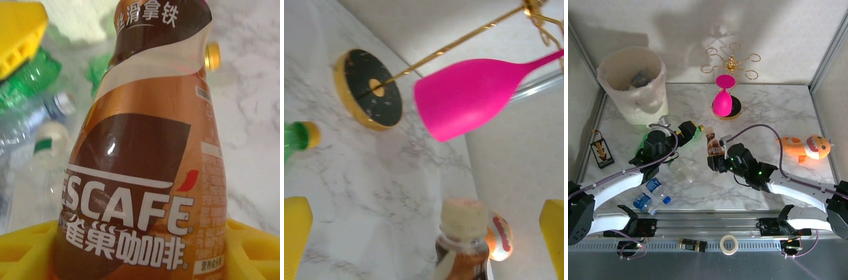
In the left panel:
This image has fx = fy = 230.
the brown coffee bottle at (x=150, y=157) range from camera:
2 inches
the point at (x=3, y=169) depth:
13 inches
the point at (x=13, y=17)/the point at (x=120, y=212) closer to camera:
the point at (x=120, y=212)
